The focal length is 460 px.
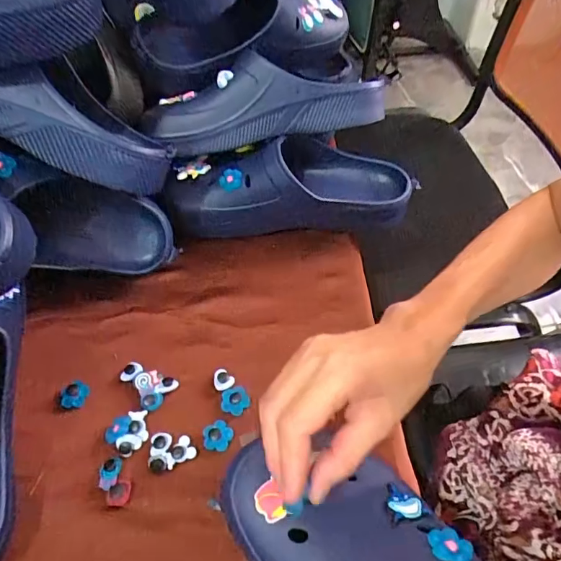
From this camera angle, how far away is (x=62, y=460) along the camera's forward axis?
0.38 metres

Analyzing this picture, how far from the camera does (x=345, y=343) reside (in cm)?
27.2

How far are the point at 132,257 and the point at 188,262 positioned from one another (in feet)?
0.19

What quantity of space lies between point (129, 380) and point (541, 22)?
0.91 meters

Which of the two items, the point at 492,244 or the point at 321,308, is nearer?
the point at 492,244

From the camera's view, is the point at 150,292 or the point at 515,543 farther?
the point at 150,292

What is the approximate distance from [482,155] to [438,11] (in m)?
0.75

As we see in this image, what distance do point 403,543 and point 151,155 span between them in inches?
13.66

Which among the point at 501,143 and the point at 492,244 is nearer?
the point at 492,244

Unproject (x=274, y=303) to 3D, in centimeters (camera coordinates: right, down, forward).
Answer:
(-0.6, 2.3, 46.4)

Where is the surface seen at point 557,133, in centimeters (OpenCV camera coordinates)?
(65.3, -34.6, 107.9)

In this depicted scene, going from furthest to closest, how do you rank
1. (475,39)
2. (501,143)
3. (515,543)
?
(475,39) > (501,143) > (515,543)

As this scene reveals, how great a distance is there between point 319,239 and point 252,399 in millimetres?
196

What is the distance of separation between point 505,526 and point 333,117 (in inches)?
15.45

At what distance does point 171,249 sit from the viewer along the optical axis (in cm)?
48.7

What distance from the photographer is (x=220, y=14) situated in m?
0.47

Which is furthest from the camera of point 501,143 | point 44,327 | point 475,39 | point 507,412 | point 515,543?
point 475,39

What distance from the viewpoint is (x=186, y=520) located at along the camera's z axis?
351mm

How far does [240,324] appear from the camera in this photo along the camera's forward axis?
45.6cm

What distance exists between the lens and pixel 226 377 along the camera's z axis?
1.365 ft

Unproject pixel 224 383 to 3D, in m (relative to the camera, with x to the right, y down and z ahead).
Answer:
(-0.050, 0.093, 0.413)

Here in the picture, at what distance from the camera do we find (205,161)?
1.630 ft

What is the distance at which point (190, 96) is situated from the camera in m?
0.47
